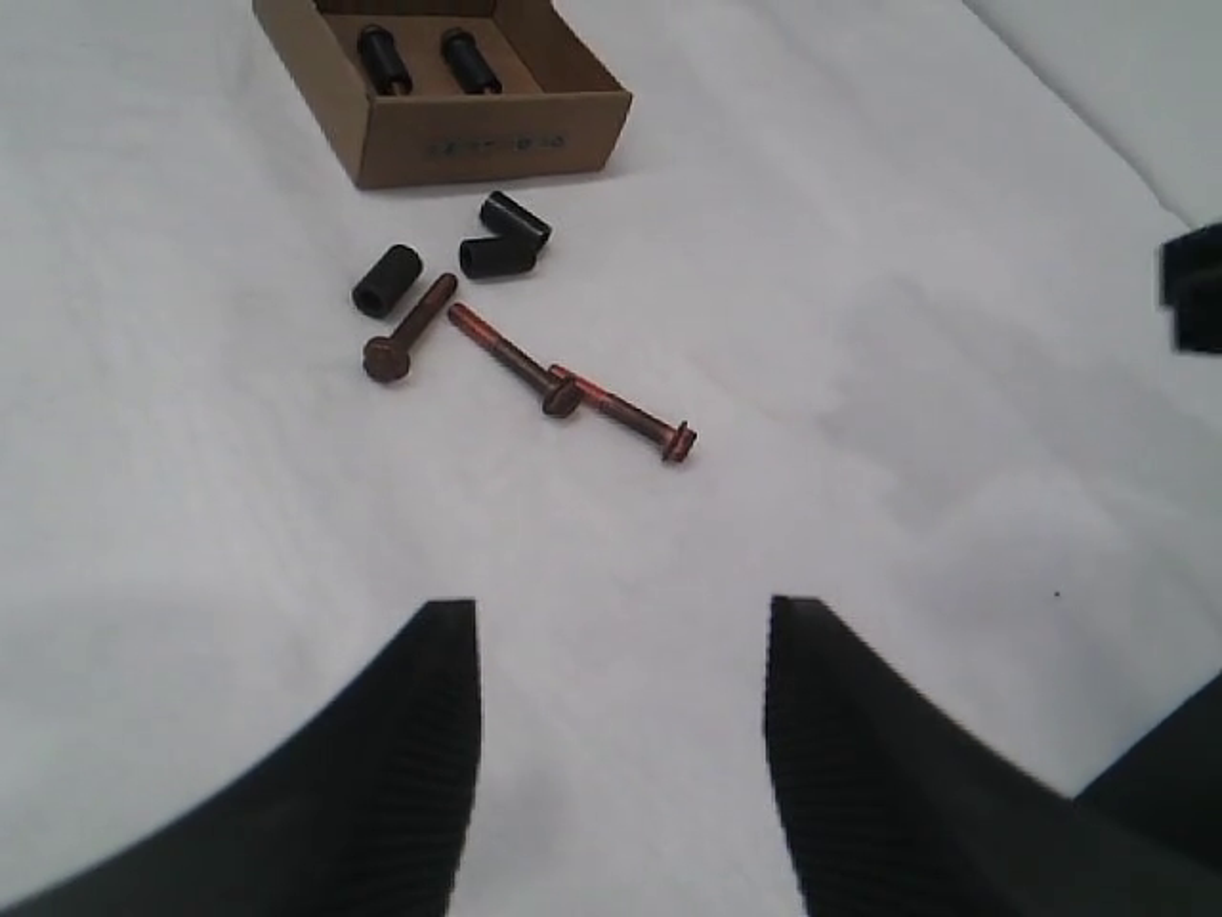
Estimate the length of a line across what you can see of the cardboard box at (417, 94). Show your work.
True size ≈ 16.2 cm
Endpoints: (302, 94), (629, 94)
Size in the image = 629 - 302 = 327 px
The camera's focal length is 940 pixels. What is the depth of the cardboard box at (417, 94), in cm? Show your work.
Depth = focal length · true size / size in the image = 940 · 16.2 / 327 = 46.6 cm
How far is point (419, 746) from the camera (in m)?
0.088
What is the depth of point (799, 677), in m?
0.101
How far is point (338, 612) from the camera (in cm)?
32.9
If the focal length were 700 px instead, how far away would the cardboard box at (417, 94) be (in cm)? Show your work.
Depth = focal length · true size / size in the image = 700 · 16.2 / 327 = 34.7 cm
